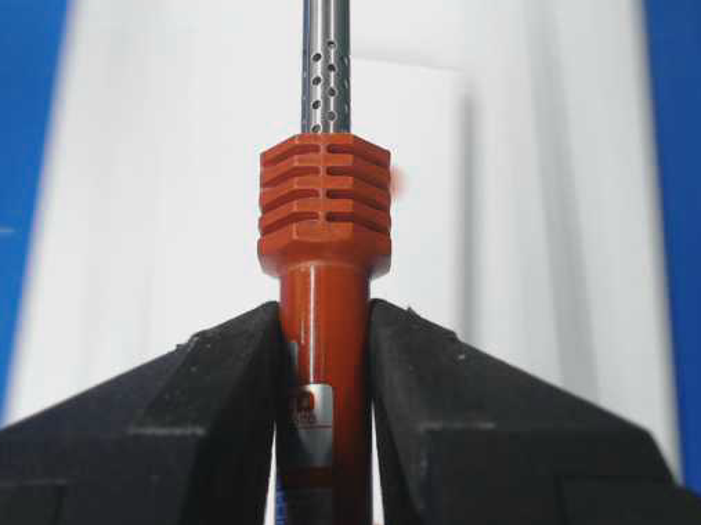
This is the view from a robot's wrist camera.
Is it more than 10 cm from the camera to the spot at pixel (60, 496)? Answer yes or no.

No

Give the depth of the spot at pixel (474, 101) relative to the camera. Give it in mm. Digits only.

354

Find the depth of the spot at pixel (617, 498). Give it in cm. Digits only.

7.2

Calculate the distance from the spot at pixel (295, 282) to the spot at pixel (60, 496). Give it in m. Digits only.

0.080

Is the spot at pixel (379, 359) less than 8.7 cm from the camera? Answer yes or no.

No

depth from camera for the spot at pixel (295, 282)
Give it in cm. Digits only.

14.8

